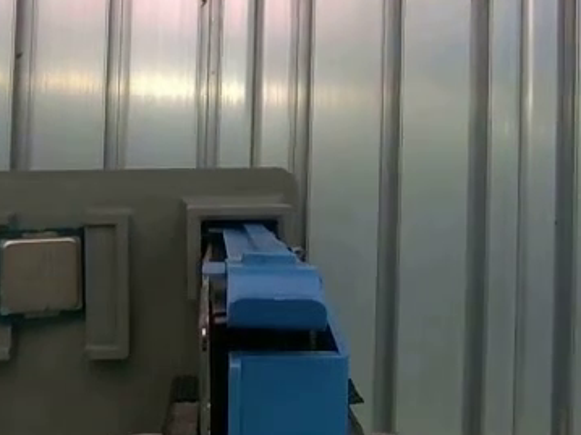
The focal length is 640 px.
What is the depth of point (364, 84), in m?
0.283
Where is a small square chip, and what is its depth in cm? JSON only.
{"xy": [39, 274], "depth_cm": 25.8}
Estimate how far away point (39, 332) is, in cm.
26.4
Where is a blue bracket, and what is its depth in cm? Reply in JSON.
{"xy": [274, 398], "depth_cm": 11.2}
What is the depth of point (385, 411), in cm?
27.8
